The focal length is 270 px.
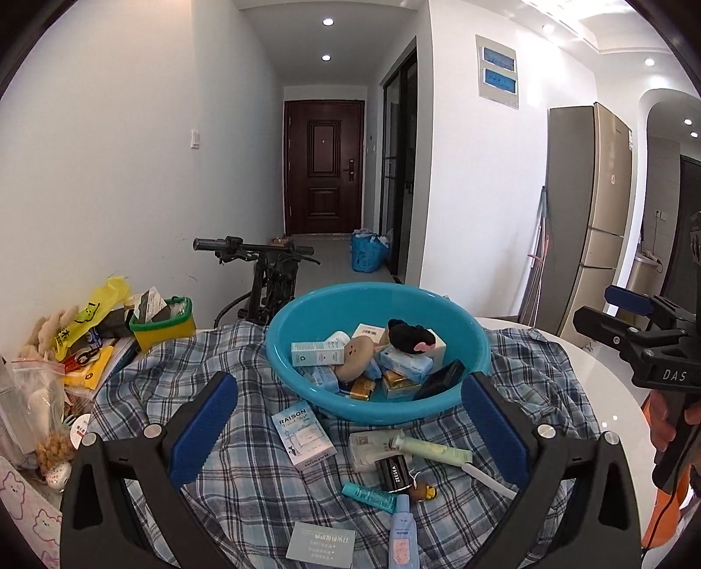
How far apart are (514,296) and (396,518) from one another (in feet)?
6.89

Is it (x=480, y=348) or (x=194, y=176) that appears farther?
(x=194, y=176)

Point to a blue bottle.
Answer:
(402,531)

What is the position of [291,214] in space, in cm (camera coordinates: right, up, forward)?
(-93.9, 128.3, 406.2)

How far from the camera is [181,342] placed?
432 mm

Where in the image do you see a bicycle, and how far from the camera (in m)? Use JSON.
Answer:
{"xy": [267, 272], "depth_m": 0.848}

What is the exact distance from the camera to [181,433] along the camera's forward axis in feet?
0.21

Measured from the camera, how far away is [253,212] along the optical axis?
7.470 ft

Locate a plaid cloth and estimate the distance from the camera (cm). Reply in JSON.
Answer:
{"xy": [246, 472], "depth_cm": 25.0}

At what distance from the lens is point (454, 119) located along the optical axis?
49.90 inches

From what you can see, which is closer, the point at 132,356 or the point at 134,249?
the point at 132,356

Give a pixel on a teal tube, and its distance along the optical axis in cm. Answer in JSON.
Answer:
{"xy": [368, 493], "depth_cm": 24.3}

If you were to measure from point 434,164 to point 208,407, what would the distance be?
1643mm

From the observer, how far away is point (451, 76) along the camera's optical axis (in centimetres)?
112.9

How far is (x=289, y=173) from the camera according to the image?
3.76m

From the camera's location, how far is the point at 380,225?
332.7cm

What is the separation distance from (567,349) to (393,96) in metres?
2.87

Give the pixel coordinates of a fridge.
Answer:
[587,218]

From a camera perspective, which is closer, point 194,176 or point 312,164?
point 194,176

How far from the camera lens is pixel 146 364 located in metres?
0.36

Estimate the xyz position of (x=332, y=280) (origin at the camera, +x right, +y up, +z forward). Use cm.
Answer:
(-18.1, 15.4, 268.9)

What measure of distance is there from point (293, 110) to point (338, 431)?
4287 mm

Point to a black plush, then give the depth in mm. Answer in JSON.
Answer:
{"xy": [412, 335], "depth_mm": 383}
